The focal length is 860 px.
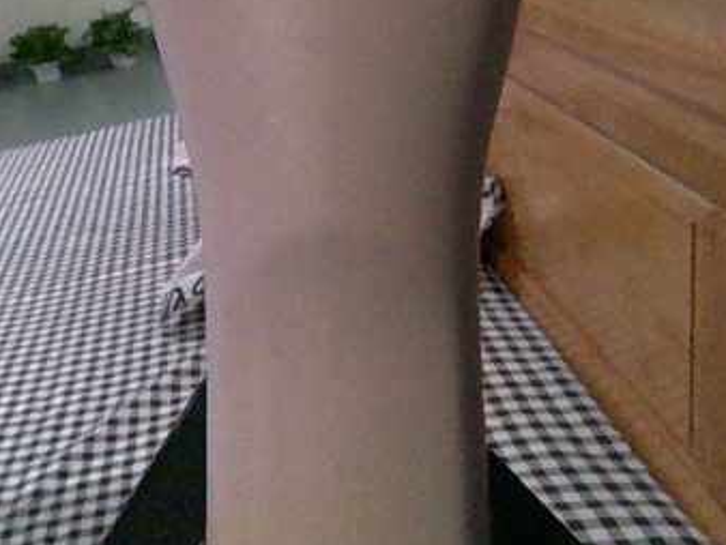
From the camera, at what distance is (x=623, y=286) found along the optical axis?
2.267 ft

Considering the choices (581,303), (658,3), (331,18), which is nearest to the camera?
(331,18)

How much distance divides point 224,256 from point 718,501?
24.46 inches

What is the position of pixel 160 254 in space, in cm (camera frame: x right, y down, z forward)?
(-26.5, -2.4, 109.9)

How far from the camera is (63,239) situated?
1191 millimetres

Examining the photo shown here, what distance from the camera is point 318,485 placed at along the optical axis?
68 mm

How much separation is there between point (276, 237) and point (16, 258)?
1202mm

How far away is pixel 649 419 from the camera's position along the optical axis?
2.275 feet

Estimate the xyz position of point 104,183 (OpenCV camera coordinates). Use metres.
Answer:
(-0.424, -0.146, 1.359)

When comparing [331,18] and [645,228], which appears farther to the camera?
[645,228]

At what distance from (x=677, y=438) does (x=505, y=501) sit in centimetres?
61.4

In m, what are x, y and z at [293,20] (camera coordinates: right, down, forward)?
(-0.006, -0.020, 0.068)

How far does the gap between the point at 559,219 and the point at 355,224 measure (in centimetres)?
73.0

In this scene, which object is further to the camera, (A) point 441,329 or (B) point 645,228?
(B) point 645,228

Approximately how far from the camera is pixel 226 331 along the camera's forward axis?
0.07 meters

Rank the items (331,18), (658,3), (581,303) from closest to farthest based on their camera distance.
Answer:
(331,18) → (658,3) → (581,303)

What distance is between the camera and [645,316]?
0.67 m

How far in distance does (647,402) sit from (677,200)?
0.574 feet

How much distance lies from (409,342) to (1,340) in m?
1.01

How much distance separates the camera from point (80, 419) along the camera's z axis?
0.82 m

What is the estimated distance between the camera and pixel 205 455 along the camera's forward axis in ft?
0.26

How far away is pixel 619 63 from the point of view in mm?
631

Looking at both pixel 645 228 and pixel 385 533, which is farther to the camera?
pixel 645 228
